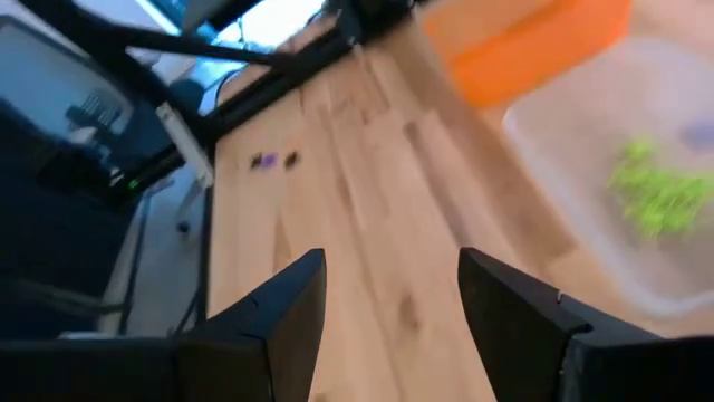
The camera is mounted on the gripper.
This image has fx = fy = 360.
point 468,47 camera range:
18.3 inches.
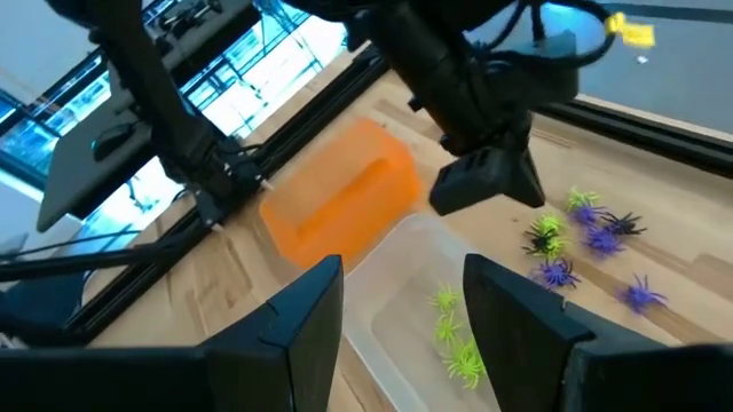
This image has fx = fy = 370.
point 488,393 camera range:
11.7 inches.
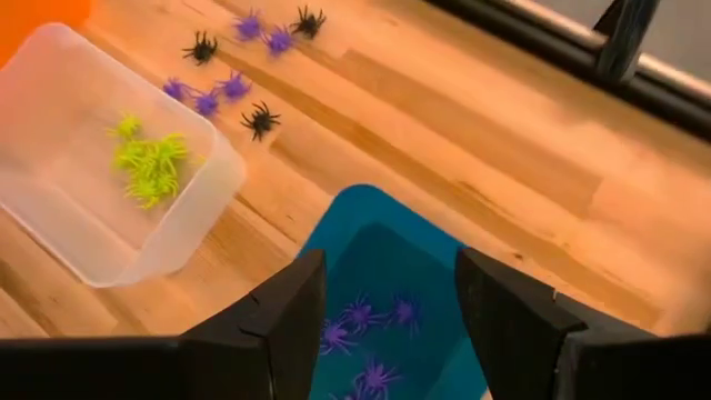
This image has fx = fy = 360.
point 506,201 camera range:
10.5 inches.
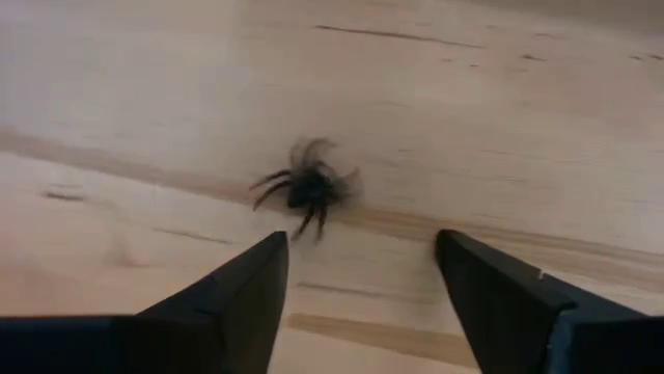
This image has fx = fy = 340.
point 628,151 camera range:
3.8 inches.
